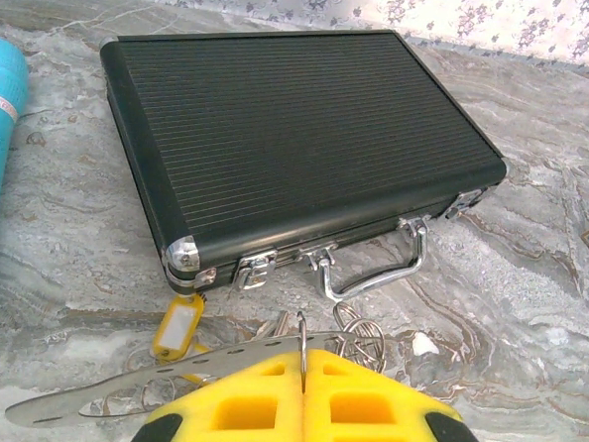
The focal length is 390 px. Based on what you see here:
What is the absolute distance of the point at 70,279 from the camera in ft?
0.83

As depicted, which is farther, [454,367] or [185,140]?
[454,367]

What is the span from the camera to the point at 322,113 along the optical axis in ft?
1.02

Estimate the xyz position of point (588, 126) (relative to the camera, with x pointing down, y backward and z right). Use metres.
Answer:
(-0.134, -0.547, 0.417)

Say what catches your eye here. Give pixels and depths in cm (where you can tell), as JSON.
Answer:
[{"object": "thin metal ring", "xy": [302, 342]}, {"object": "yellow tag", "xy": [176, 324], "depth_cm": 24.9}]

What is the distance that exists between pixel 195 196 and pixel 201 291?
6.7 centimetres

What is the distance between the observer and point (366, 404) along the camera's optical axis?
7.1 centimetres

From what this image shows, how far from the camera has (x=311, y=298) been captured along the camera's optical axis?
0.29 m

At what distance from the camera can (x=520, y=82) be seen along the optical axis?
565mm

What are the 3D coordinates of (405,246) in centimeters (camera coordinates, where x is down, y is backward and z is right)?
(2.2, -34.1, 9.7)

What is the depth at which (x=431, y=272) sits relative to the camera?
1.092 feet

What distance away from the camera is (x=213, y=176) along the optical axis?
0.25 m

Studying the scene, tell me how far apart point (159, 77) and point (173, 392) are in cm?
21.7

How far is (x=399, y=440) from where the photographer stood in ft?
0.19

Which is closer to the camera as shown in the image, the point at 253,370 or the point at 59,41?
the point at 253,370

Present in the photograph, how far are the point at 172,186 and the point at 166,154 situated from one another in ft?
0.09

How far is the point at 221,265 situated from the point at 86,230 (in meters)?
0.11

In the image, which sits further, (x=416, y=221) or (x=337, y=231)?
(x=416, y=221)
